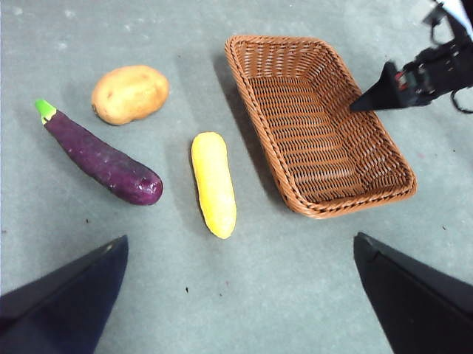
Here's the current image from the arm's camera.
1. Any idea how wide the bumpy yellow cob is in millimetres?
about 41 mm
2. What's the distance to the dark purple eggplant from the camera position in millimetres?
about 351 mm
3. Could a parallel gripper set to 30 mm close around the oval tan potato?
no
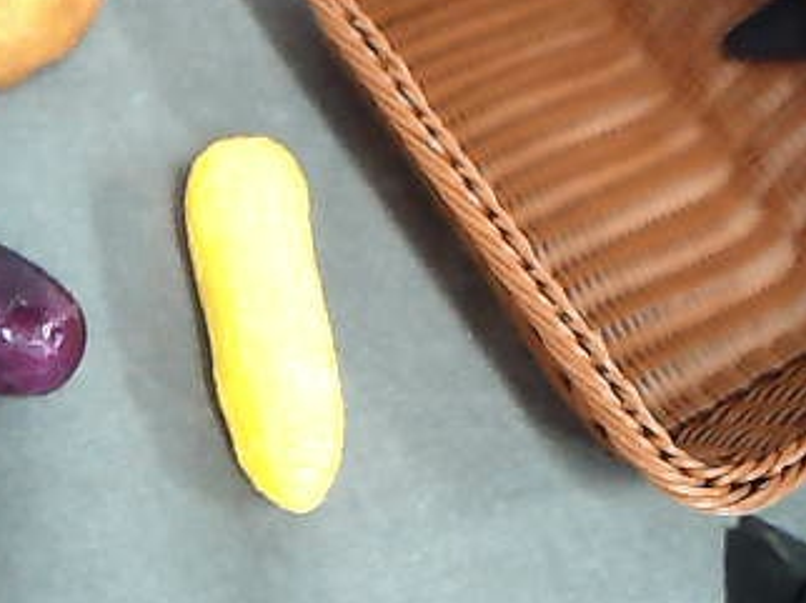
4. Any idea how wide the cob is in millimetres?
about 41 mm
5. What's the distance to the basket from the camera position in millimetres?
about 487 mm
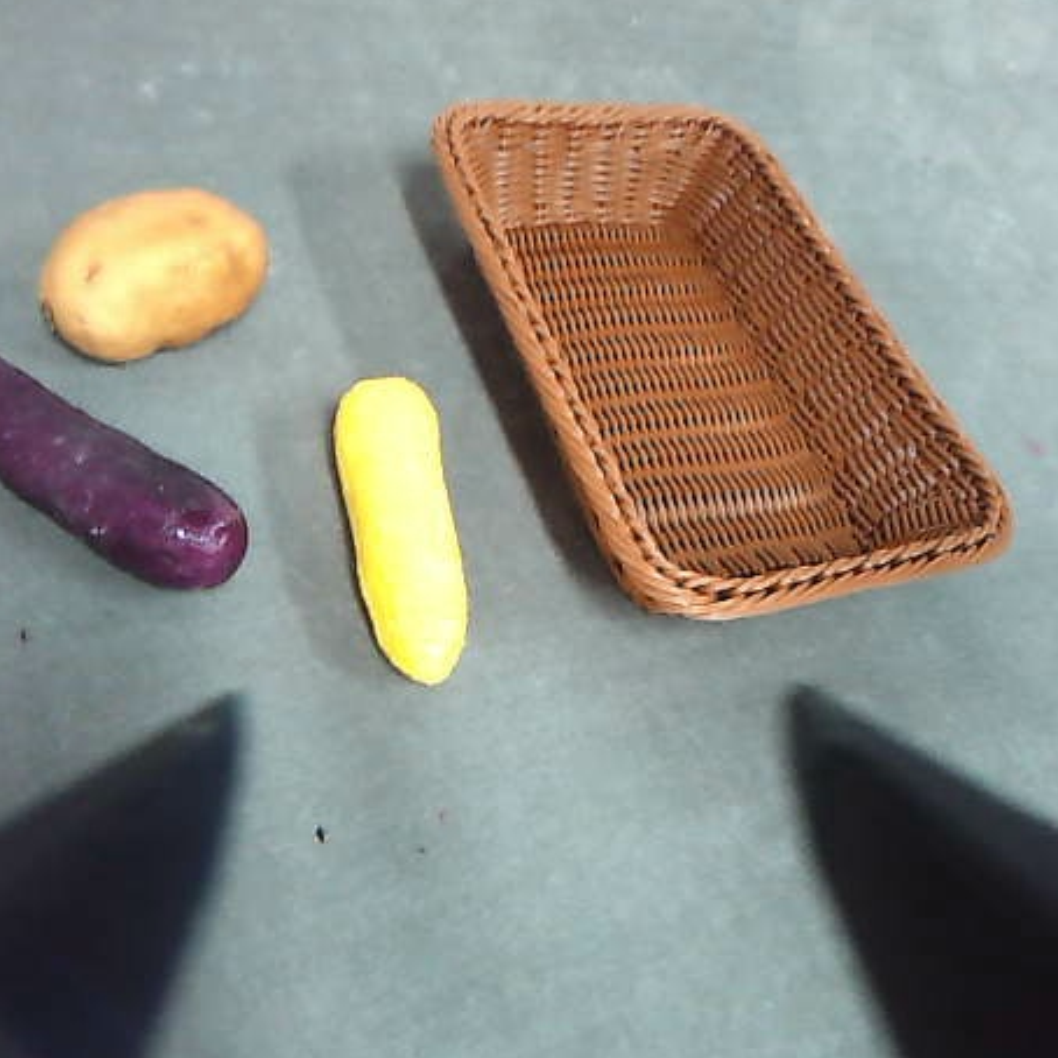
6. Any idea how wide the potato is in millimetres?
about 61 mm
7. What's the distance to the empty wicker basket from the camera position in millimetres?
about 475 mm
